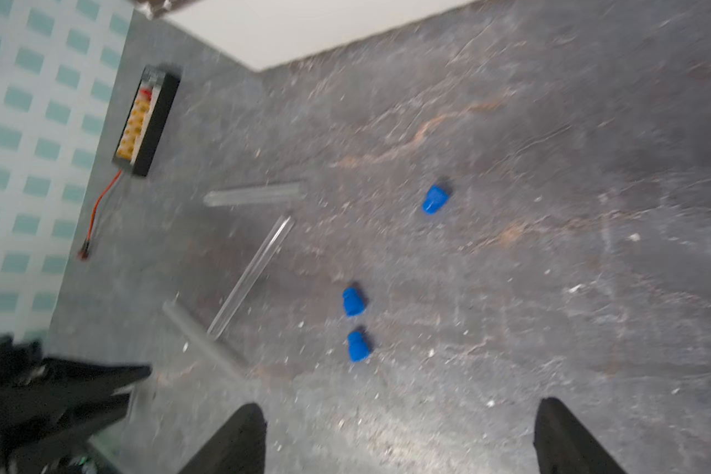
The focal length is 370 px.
Question: Looking at this photo, what's the depth of the blue stopper located at (x=438, y=196)?
(A) 49.6 inches (B) 24.1 inches (C) 11.7 inches (D) 5.7 inches
Answer: (C)

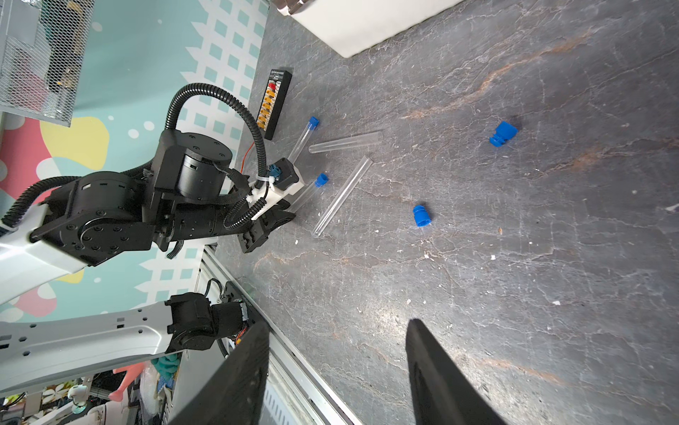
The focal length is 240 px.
Question: Looking at this photo, what's the depth of the blue stopper located at (x=505, y=131)?
(A) 2.3 inches (B) 5.7 inches (C) 9.0 inches (D) 3.6 inches
Answer: (C)

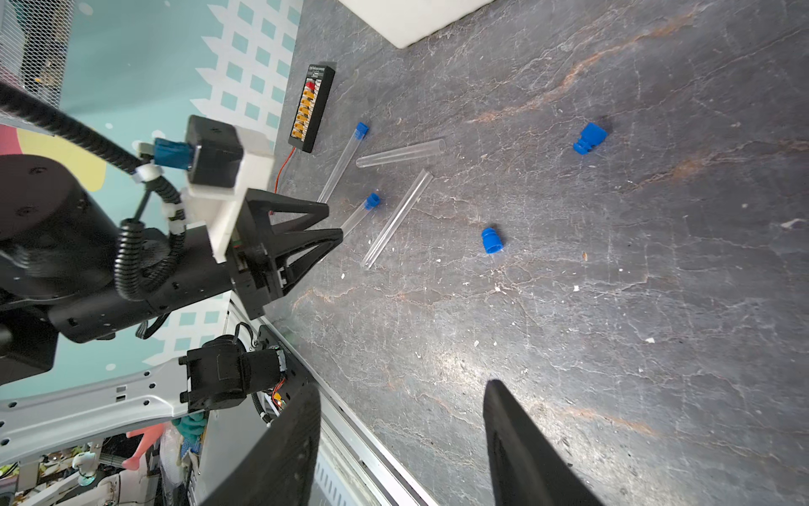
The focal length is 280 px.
Question: Looking at this photo, what's the depth of the blue stopper located at (x=594, y=134)?
(A) 8.7 inches (B) 35.6 inches (C) 17.6 inches
Answer: (A)

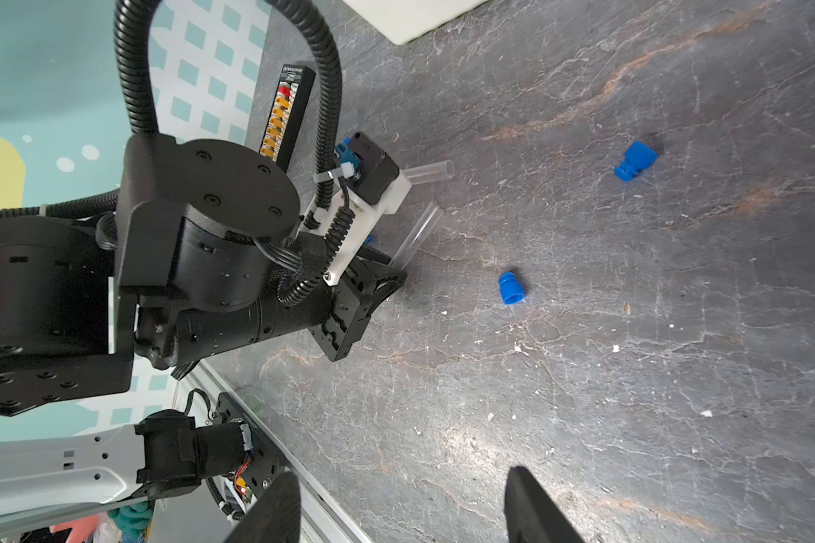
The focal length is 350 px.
Question: Looking at this photo, what's the depth of the test tube located at (x=424, y=225)?
(A) 13.5 inches (B) 8.4 inches
Answer: (A)

